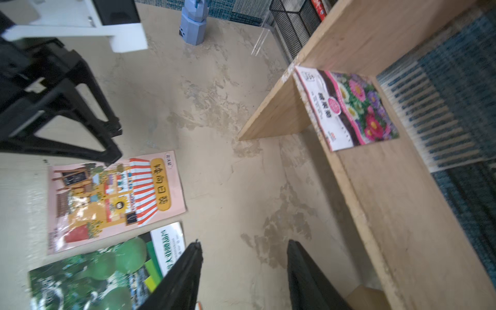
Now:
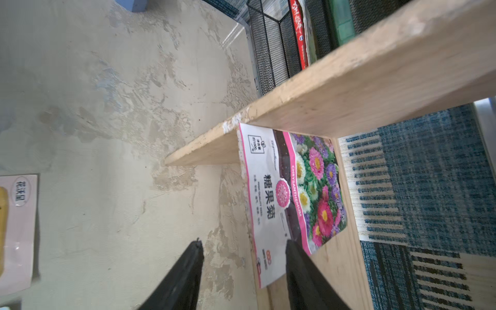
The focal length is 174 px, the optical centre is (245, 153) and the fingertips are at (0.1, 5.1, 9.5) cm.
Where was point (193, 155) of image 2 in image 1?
[260, 118]
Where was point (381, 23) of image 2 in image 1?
out of view
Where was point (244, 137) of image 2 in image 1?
[299, 73]
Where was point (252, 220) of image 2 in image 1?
[316, 116]
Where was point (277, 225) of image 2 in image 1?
[334, 121]
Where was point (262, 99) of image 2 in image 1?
[306, 45]
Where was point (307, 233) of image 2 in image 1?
[359, 131]
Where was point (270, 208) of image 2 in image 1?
[327, 111]
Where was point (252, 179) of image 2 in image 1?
[311, 94]
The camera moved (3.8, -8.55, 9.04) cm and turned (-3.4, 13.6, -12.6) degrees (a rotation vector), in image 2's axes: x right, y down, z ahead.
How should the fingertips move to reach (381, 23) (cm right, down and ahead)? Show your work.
Match in image 1: out of view, so can't triangulate
Estimated depth ≈ 7.6 cm
Right of the camera ≈ 5.9 cm
Down from the camera ≈ -5.3 cm
From the fingertips = (right, down, depth) - fingertips = (5.9, -5.3, 7.6) - (0.1, 5.1, 9.5) = (5.8, -10.4, -1.9) cm
Between the fingers? no
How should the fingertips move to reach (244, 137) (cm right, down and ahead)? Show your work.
Match in image 1: (299, 73)
Lens distortion: small, but non-square pixels can throw off triangulation
Estimated depth ≈ 13.9 cm
Right of the camera = (x - centre x) × depth / focal length = (244 - 245) × 13.9 / 174 = -0.1 cm
Down from the camera = (y - centre y) × depth / focal length = (137 - 153) × 13.9 / 174 = -1.3 cm
From the fingertips = (right, down, depth) - fingertips = (-0.1, -1.3, 13.9) - (0.1, 5.1, 9.5) = (-0.2, -6.4, 4.4) cm
Between the fingers? no
